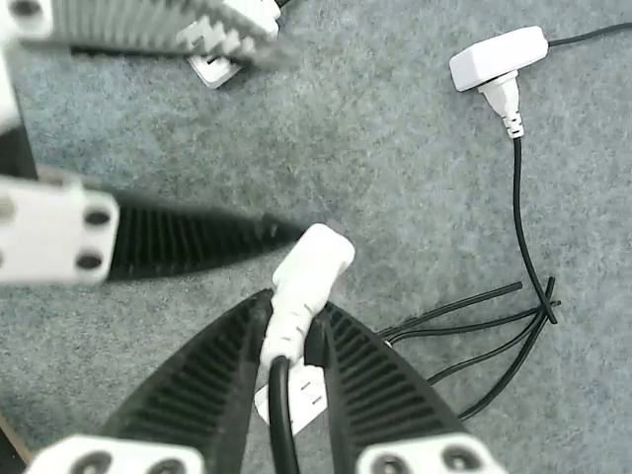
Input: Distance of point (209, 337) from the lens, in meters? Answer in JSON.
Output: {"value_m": 0.104}
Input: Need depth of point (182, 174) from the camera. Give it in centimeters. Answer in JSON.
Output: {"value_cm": 25.4}
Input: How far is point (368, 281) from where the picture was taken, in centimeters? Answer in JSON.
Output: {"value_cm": 28.2}
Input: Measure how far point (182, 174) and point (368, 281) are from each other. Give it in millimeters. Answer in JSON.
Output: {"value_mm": 130}
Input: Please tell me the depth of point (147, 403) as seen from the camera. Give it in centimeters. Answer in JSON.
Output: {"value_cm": 8.2}
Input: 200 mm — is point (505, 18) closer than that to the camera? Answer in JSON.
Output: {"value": false}
